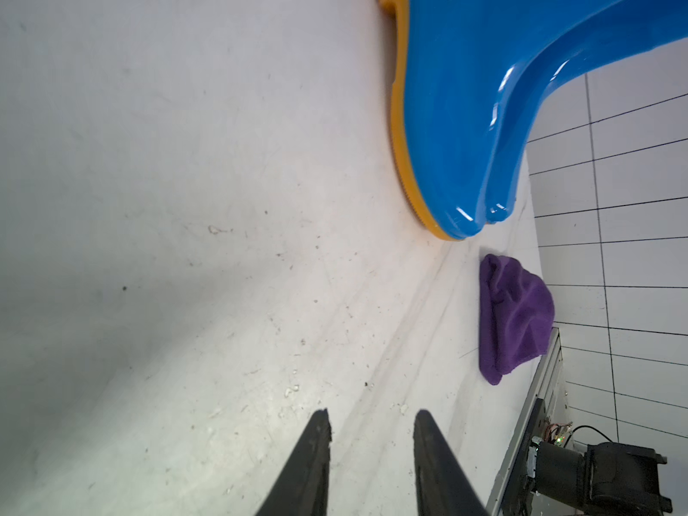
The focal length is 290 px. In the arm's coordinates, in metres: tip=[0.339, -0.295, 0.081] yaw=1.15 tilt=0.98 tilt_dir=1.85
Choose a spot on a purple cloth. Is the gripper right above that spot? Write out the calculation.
Purple cloth: at (515, 296)
Spot straight below the gripper: (261, 381)
Offset right in the picture ≈ 0.283 m
Offset up in the picture ≈ 0.031 m
Picture right, in the arm's axes = (cos(yaw), sin(yaw)) = (cos(1.15), sin(1.15)) = (0.408, 0.913)
Picture up, in the arm's axes = (-sin(yaw), cos(yaw)) = (-0.913, 0.408)
Move = offset right × picture right + offset up × picture up = 0.283 × (0.408, 0.913) + 0.031 × (-0.913, 0.408) = (0.087, 0.271) m
Goal = tip + move = (0.339, -0.295) + (0.087, 0.271) = (0.426, -0.024) m
Length of the move = √(0.087² + 0.271²) = 0.285 m
Lined up (within 0.02 m)? 0.285 ≥ 0.02, so no
